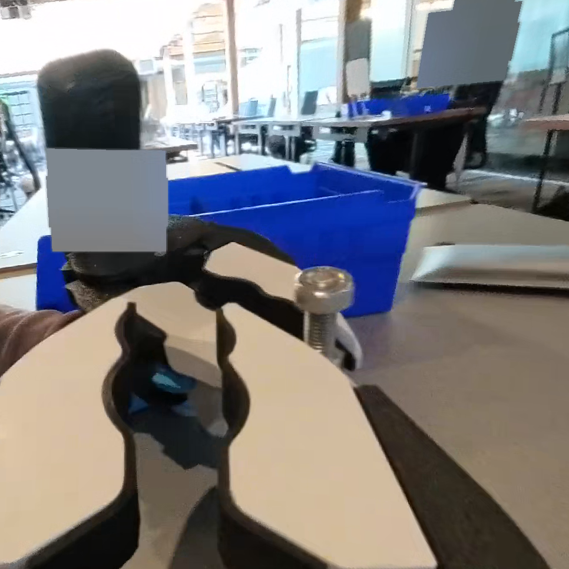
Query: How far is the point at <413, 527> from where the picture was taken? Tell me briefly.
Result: From the viewpoint of this photo, the point at <413, 527> is 6.8 cm away.
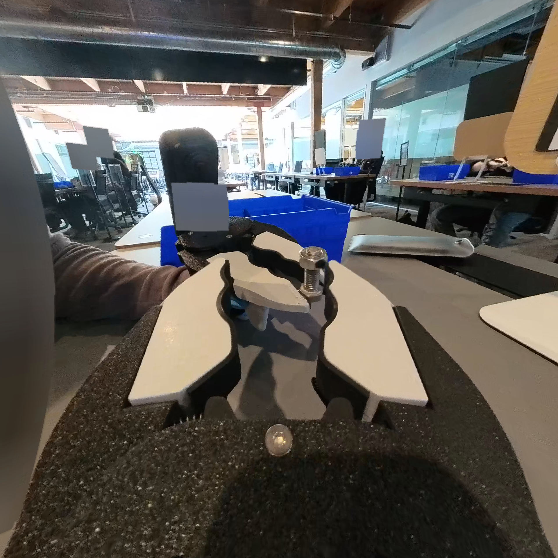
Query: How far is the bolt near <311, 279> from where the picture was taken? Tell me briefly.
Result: From the viewpoint of this photo, the bolt near <311, 279> is 15.3 cm away.
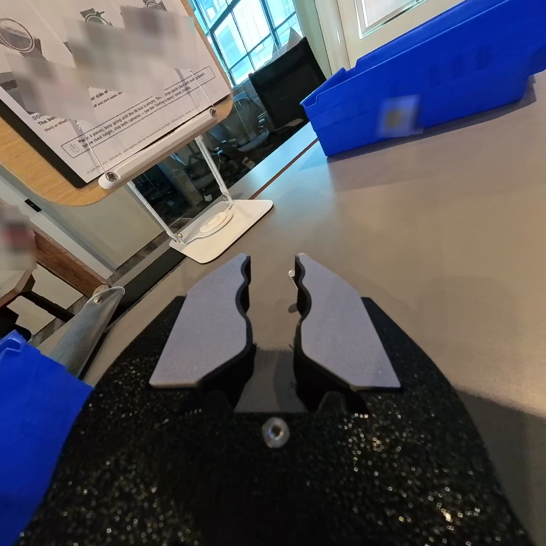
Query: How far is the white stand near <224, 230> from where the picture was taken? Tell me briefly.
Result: From the viewpoint of this photo, the white stand near <224, 230> is 41.1 cm away.
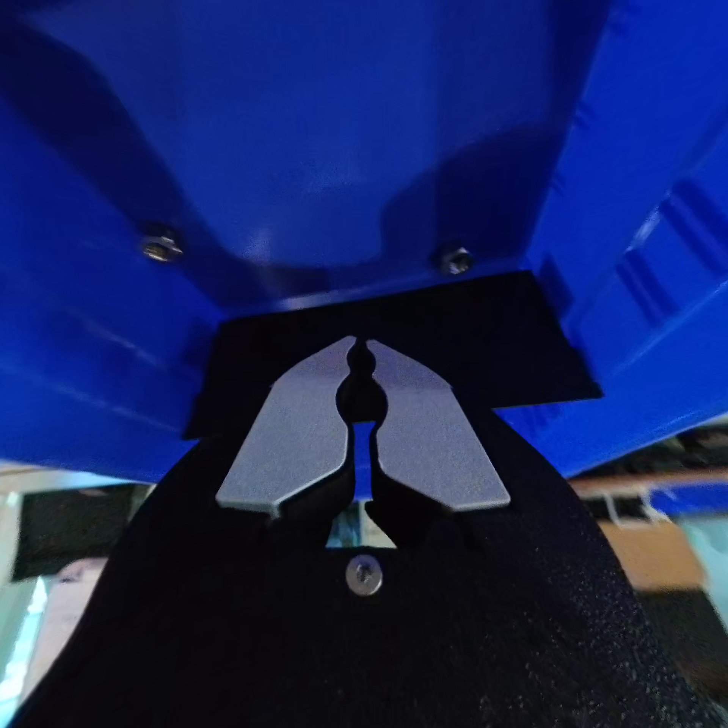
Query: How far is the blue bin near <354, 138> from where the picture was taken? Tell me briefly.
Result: From the viewpoint of this photo, the blue bin near <354, 138> is 11.0 cm away.
